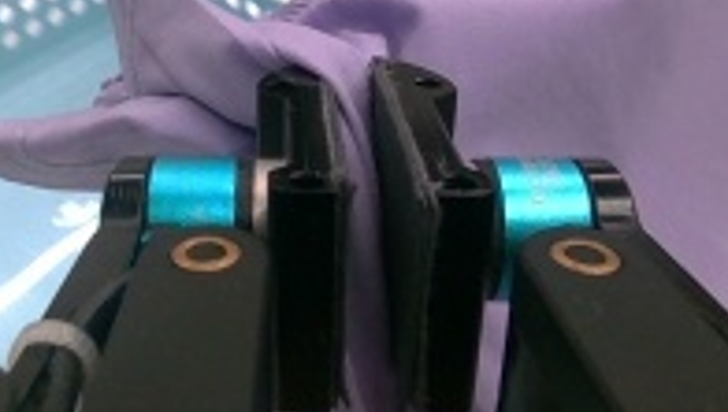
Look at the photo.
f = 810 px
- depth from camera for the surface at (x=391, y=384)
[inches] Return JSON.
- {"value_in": 3.8}
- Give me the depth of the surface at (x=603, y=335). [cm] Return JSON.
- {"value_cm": 6.5}
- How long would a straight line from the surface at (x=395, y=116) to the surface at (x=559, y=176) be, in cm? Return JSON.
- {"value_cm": 2.0}
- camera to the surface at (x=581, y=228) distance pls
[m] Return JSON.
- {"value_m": 0.079}
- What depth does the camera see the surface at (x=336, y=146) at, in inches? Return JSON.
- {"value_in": 3.5}
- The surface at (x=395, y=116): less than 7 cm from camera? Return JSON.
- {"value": false}
